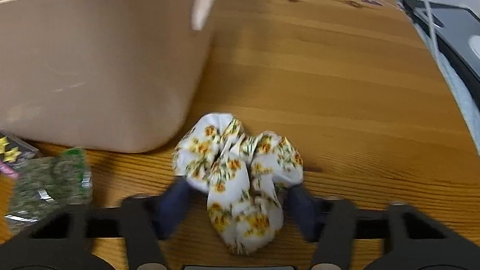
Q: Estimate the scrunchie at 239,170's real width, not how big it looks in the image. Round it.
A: 2 inches.
